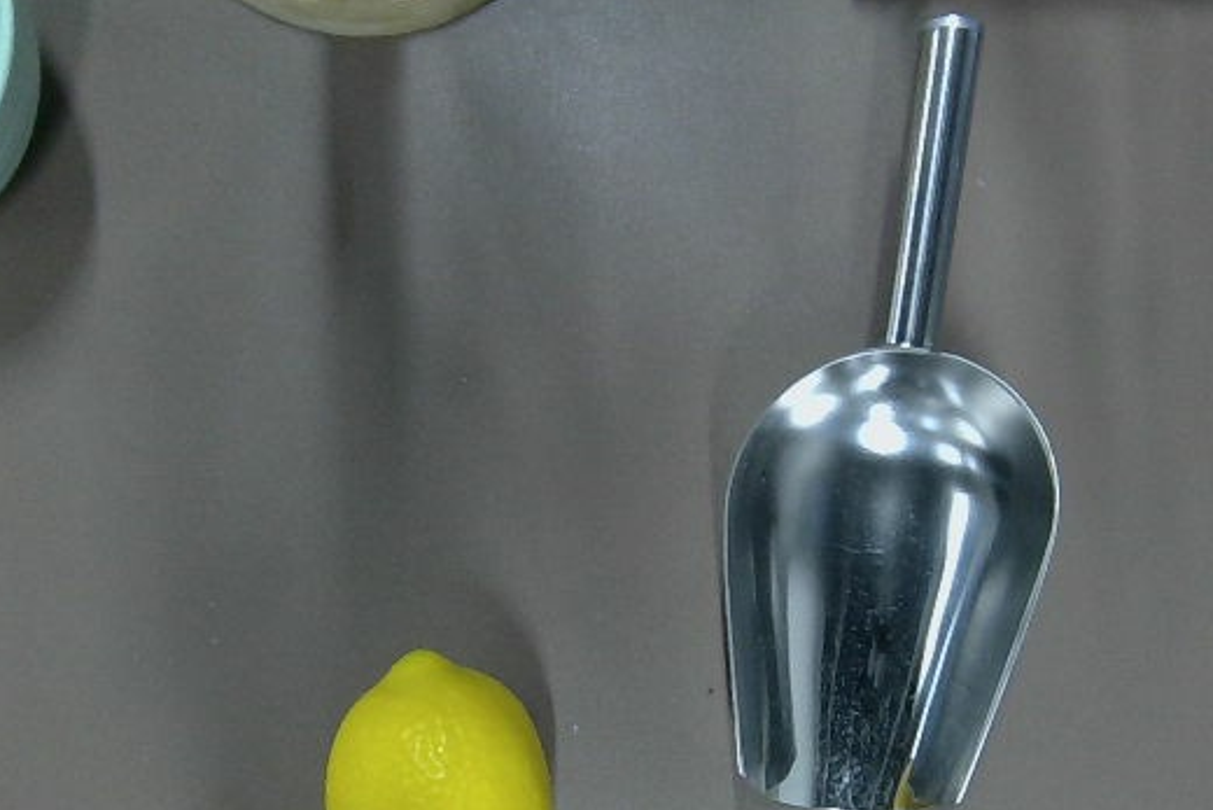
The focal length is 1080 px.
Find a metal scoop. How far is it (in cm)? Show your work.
Position in the image: (889, 582)
Opposite edges: (792, 385), (1058, 471)
Size in the image = sqrt((1058 - 792)^2 + (471 - 385)^2) = 280 px
True size: about 8.1 cm
Depth = focal length * true size / size in the image = 1080 * 8.1 / 280 = 31.2 cm
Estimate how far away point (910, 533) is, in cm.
32.2
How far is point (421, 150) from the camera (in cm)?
35.8
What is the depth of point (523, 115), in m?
0.358
